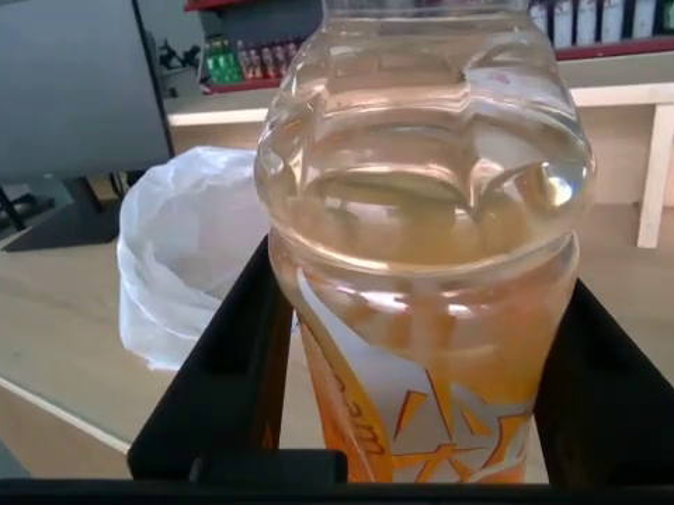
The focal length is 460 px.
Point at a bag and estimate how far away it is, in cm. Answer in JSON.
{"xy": [193, 215], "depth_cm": 63.0}
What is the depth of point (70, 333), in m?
0.57
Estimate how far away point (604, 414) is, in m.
0.07
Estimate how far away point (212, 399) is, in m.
0.07
